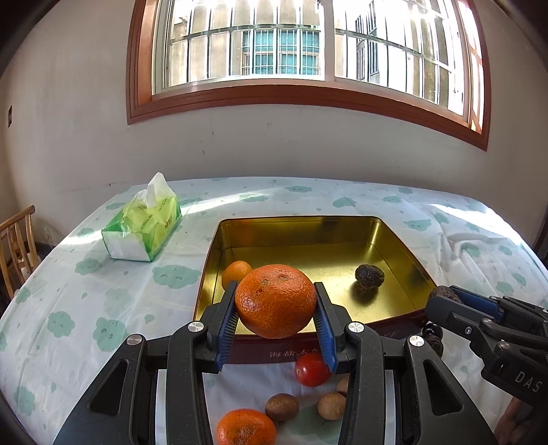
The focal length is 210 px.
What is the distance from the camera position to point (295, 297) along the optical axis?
9.3 cm

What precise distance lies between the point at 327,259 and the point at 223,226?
15.0cm

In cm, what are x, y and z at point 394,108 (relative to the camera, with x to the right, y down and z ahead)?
(40.0, -41.5, 53.6)

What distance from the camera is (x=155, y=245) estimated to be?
27.8cm

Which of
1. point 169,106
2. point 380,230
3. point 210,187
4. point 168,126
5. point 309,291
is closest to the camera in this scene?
point 309,291

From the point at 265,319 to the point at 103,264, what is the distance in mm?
323

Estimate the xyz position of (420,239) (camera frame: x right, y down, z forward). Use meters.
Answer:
(0.274, 0.015, 0.331)

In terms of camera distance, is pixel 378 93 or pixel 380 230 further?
pixel 378 93

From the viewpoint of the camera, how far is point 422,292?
0.621 ft

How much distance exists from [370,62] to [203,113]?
733 millimetres

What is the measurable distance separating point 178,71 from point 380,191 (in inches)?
37.65

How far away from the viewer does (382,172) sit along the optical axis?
0.66 metres

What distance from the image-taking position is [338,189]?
524 millimetres

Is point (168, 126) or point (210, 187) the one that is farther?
point (168, 126)

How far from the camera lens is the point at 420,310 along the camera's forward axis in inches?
5.83

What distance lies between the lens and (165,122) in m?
0.61

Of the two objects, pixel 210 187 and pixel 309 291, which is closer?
pixel 309 291

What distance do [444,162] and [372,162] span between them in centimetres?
34.4

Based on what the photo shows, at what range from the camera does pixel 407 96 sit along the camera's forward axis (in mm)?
579

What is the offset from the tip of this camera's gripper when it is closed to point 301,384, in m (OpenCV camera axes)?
(0.023, 0.094, 0.013)

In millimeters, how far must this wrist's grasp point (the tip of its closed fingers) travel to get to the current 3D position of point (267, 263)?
149

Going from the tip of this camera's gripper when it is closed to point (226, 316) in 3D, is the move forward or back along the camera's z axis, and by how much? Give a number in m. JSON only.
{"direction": "back", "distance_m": 0.043}

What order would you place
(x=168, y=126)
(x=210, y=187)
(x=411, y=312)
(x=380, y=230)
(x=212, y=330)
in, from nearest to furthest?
1. (x=212, y=330)
2. (x=411, y=312)
3. (x=380, y=230)
4. (x=210, y=187)
5. (x=168, y=126)

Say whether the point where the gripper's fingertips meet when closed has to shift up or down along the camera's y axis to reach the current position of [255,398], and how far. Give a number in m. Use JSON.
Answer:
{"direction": "down", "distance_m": 0.102}

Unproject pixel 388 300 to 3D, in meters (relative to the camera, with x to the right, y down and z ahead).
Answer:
(0.137, 0.083, 0.220)

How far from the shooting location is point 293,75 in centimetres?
61.6

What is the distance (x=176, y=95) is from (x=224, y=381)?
78.1 centimetres
